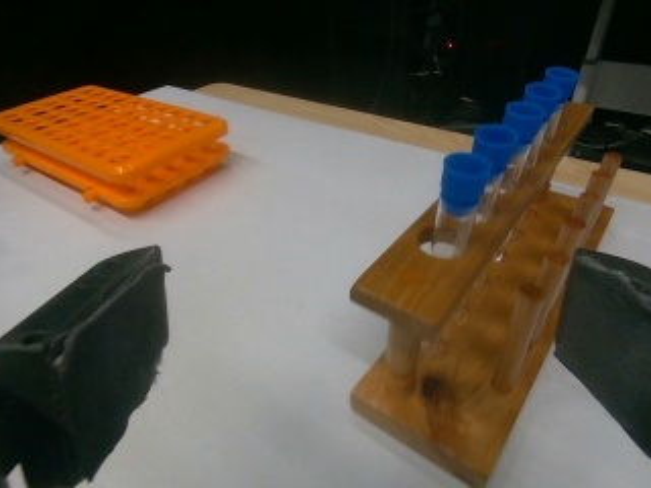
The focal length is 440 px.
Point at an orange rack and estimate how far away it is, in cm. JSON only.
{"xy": [127, 147], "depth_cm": 37.9}
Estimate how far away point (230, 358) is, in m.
0.25
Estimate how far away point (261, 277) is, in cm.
30.3
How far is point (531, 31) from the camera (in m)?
1.43
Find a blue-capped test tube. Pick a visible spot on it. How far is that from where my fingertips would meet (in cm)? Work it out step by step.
Where the fingertips would meet: at (351, 269), depth ≈ 11.2 cm
Blue-capped test tube: at (464, 167), depth ≈ 16.0 cm
Forward = object depth − fingertip depth = 16.0 − 11.2 = 4.8 cm
Right of the fingertips ≈ 4.5 cm
Down from the fingertips ≈ -3.4 cm
Total distance = √(forward² + right² + down²) = √(4.8² + 4.5² + (-3.4)²) = 7.4 cm
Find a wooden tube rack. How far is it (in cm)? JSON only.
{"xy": [442, 391], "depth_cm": 20.7}
